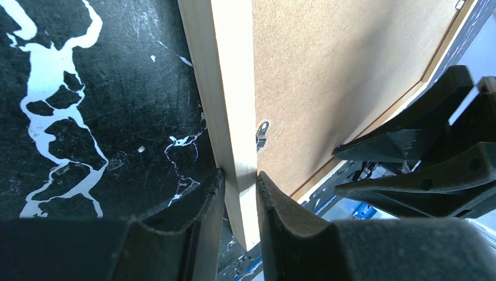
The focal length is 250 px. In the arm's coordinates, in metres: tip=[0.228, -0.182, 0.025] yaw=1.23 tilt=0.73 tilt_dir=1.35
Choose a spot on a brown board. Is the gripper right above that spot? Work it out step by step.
Brown board: pixel (345, 52)
Where the gripper would land: (239, 173)
Offset right in the image ≈ 0.093 m
Offset up in the image ≈ 0.045 m
Image right, in the arm's axes = (cos(yaw), sin(yaw)) = (cos(1.23), sin(1.23)) = (0.334, 0.942)
Image up, in the arm's axes = (-sin(yaw), cos(yaw)) = (-0.942, 0.334)
Move = offset right × image right + offset up × image up = 0.093 × (0.334, 0.942) + 0.045 × (-0.942, 0.334) = (-0.011, 0.103) m
Target = tip + move = (0.228, -0.182) + (-0.011, 0.103) = (0.217, -0.079) m
Distance to move = √((-0.011)² + 0.103²) = 0.104 m
Lined up (within 0.02 m)? 0.104 ≥ 0.02, so no
